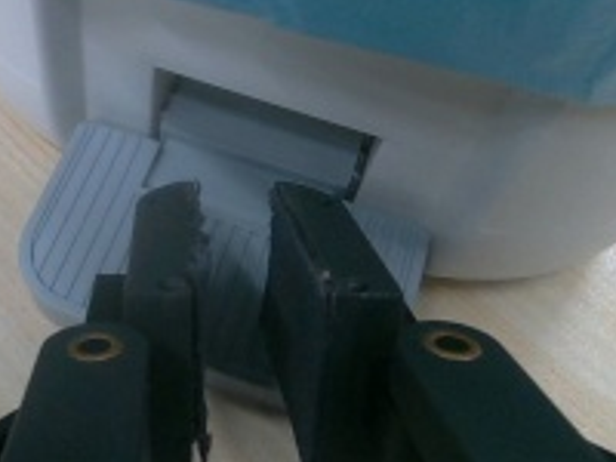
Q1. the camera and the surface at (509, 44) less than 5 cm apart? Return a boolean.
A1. False

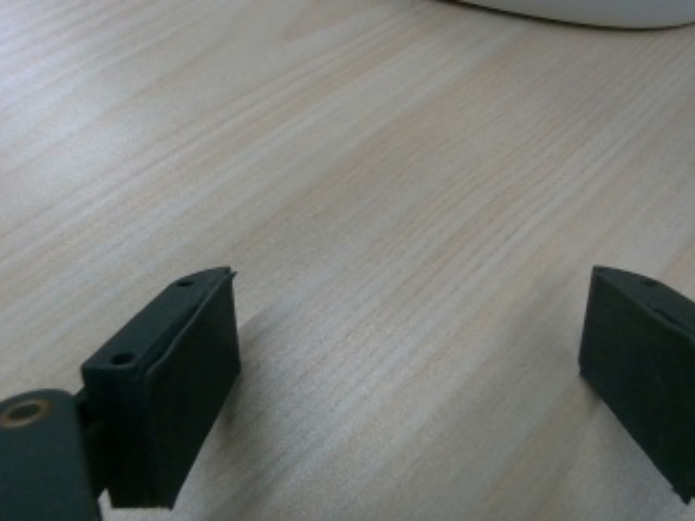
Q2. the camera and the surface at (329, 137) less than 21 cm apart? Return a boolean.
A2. True

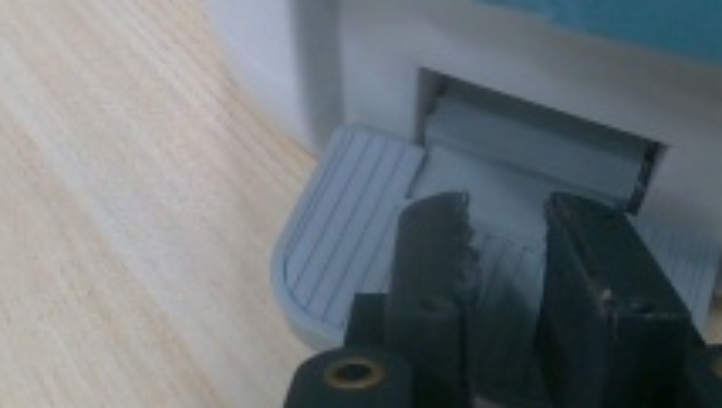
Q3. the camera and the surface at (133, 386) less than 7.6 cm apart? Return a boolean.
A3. False

